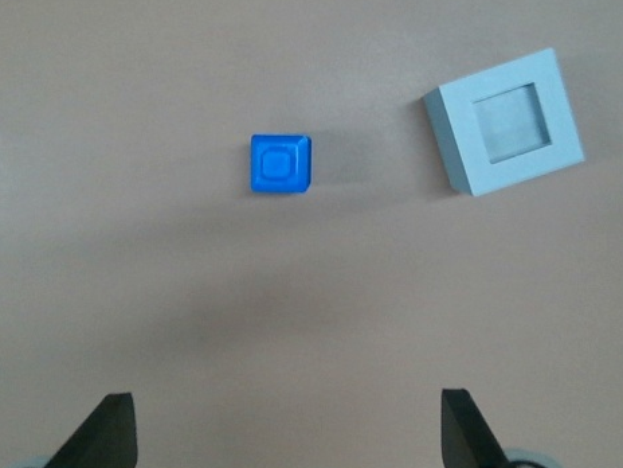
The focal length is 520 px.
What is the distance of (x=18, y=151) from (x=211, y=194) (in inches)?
7.30

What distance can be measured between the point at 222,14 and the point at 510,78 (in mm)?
256

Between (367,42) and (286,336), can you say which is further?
(286,336)

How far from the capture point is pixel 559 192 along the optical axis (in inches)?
18.27

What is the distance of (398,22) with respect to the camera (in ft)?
1.473

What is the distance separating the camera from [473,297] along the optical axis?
1.587 ft

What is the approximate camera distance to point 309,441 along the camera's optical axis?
0.512 metres

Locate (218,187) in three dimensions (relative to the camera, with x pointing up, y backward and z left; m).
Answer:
(0.043, -0.482, 0.086)

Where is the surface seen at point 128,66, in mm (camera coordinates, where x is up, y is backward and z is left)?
(153, -468, 167)

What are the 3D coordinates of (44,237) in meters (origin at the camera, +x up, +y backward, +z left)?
(-0.003, -0.496, 0.253)

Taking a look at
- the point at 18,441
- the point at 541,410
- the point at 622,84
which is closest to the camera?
the point at 622,84

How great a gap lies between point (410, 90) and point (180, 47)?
0.692 ft

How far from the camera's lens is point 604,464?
0.499m

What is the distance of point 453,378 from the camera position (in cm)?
49.5

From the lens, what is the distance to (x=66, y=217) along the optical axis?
492mm

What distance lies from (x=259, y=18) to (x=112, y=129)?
0.557ft

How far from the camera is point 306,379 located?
0.504 m

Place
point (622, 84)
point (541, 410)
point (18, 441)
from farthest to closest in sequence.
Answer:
point (18, 441)
point (541, 410)
point (622, 84)

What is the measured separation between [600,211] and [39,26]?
0.540 meters

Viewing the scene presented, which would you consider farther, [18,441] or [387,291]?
[18,441]

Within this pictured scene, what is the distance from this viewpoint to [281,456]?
51.6 cm

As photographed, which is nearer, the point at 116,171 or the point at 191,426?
the point at 116,171

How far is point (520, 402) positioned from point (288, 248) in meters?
0.267
